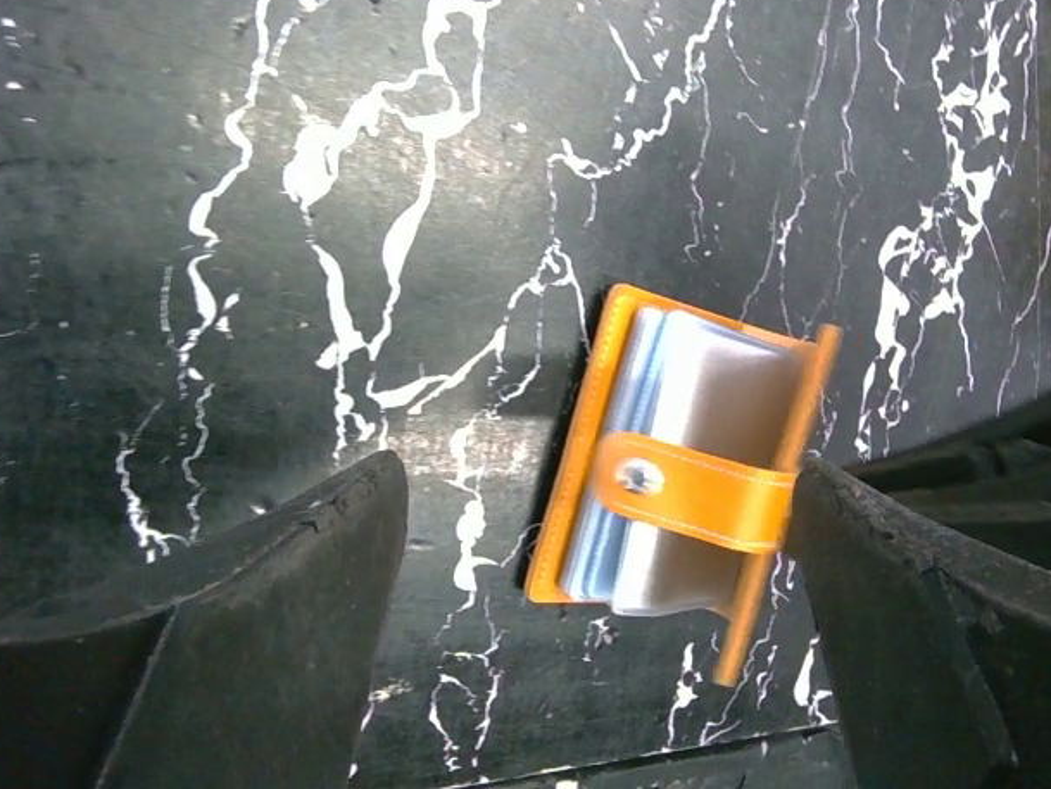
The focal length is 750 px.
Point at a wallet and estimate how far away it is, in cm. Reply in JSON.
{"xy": [667, 517], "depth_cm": 19.1}
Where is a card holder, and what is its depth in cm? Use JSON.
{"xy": [717, 499], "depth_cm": 18.9}
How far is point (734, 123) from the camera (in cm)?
24.7
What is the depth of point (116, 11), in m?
0.163
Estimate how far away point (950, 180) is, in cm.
30.2
